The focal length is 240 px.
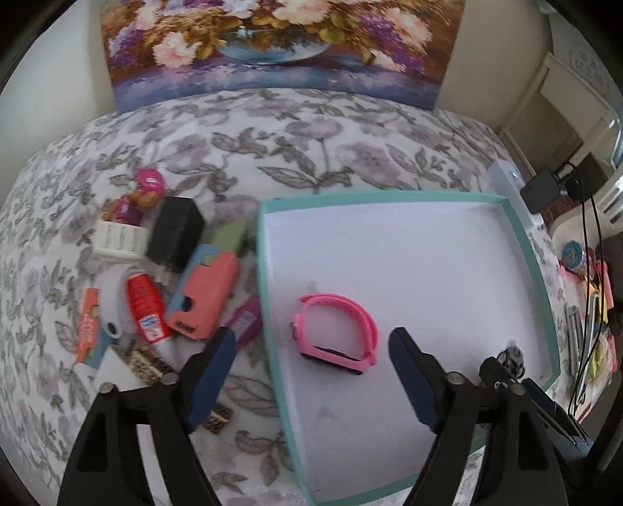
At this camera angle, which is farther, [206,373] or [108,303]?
[108,303]

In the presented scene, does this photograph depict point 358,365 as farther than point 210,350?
Yes

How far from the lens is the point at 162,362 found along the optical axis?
0.447ft

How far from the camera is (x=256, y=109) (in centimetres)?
27.2

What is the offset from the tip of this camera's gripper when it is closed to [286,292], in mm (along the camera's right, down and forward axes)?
(-18, -16, 51)

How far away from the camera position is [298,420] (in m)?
0.146

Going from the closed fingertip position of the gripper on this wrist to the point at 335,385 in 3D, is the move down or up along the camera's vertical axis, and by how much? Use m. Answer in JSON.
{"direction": "down", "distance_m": 0.051}

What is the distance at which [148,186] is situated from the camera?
0.593ft

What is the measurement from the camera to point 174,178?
0.715ft

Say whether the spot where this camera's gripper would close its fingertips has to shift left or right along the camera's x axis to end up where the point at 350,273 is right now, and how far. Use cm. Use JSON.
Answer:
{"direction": "right", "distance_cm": 3.2}

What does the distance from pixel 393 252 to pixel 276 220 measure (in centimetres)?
10.5

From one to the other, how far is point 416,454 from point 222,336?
0.593 feet

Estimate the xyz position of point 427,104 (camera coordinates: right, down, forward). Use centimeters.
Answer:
(20.6, -28.8, 31.1)

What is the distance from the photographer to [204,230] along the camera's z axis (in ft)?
0.649

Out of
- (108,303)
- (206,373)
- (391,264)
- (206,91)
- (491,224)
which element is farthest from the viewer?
(206,91)

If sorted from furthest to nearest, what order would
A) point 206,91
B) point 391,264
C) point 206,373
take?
point 206,91 → point 391,264 → point 206,373

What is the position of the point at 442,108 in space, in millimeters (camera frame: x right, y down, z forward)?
(282, -341, 369)

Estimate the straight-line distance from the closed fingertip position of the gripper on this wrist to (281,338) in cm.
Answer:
4.6

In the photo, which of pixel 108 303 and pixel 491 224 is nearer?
pixel 108 303

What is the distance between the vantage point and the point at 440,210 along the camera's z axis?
0.725 feet

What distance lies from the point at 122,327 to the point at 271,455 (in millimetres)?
143

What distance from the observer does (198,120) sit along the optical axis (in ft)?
0.853

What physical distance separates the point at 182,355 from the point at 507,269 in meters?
0.340

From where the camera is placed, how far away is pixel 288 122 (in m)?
0.264

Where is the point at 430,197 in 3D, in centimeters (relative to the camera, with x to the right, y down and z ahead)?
(11.6, -6.7, 20.3)

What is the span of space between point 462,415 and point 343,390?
4.56 inches

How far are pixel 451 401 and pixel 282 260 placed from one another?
15.6cm
